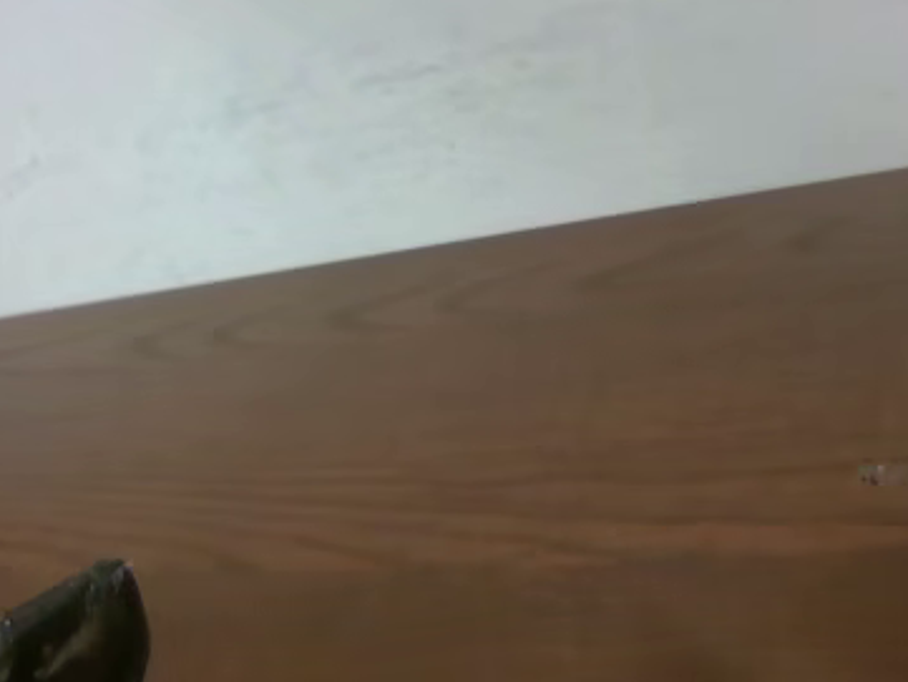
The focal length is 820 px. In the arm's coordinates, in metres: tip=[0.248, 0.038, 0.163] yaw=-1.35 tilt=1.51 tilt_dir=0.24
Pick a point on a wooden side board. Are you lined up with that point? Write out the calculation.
Wooden side board: at (461, 469)
Where the gripper would land if lowered vertically: below the picture
Error right in the picture ≈ -0.079 m
Error up in the picture ≈ 0.254 m
Picture right, in the arm's axes = (cos(yaw), sin(yaw)) = (cos(-1.35), sin(-1.35)) = (0.219, -0.976)
Picture up, in the arm's axes = (-sin(yaw), cos(yaw)) = (0.976, 0.219)
Move = error right × picture right + error up × picture up = -0.079 × (0.219, -0.976) + 0.254 × (0.976, 0.219) = (0.231, 0.133) m
Goal = tip + move = (0.248, 0.038) + (0.231, 0.133) = (0.479, 0.171) m
Distance to move = √(0.231² + 0.133²) = 0.267 m
Lined up (within 0.02 m)? 0.267 ≥ 0.02, so no
